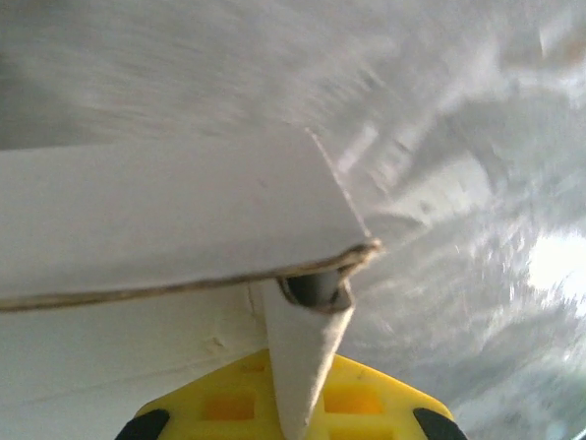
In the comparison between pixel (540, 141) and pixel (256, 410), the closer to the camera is pixel (256, 410).
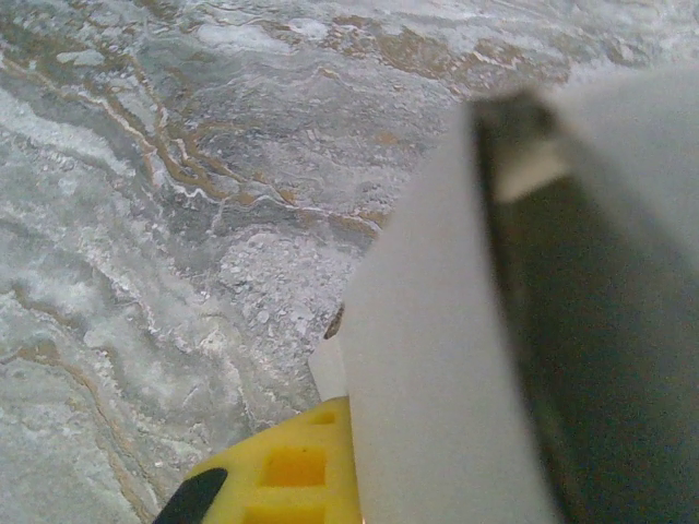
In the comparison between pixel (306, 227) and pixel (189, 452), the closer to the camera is pixel (189, 452).
